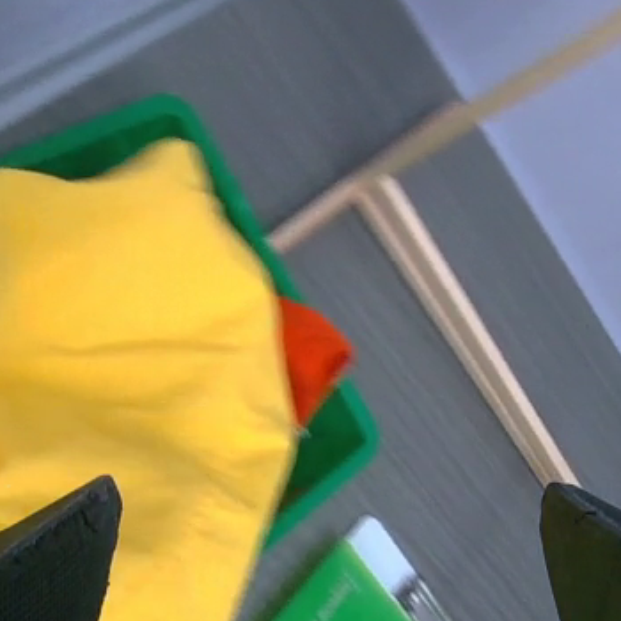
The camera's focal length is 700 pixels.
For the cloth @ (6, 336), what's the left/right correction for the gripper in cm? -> 13.0 centimetres to the left
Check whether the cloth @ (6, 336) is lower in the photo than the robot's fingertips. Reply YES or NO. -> NO
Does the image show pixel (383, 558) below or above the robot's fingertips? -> below
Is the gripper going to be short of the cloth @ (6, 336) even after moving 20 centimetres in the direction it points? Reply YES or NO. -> NO
